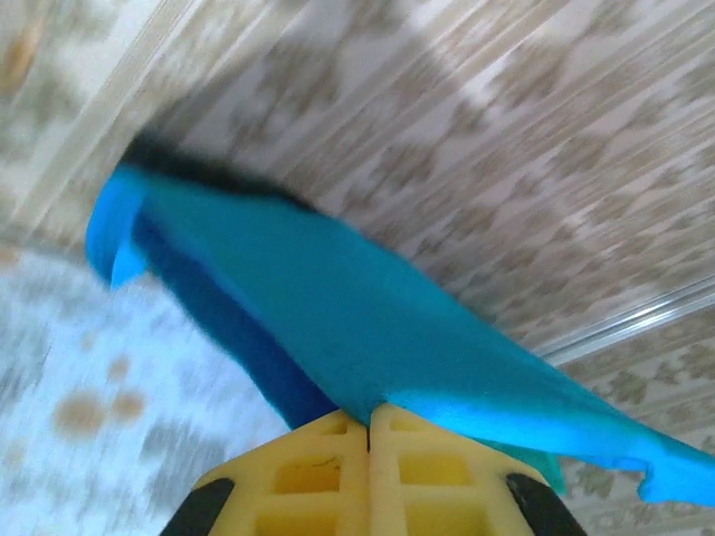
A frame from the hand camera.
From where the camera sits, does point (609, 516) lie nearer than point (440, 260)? no
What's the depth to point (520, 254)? From the lens, point (520, 254) is about 619mm away.
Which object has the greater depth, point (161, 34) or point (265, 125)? Of the two, point (161, 34) and point (265, 125), the farther is point (265, 125).
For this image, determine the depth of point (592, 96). Point (592, 96) is at a depth of 404mm.
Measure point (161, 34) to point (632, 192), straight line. The Euclidean distance from point (161, 34) to point (632, 192) measures 546mm.
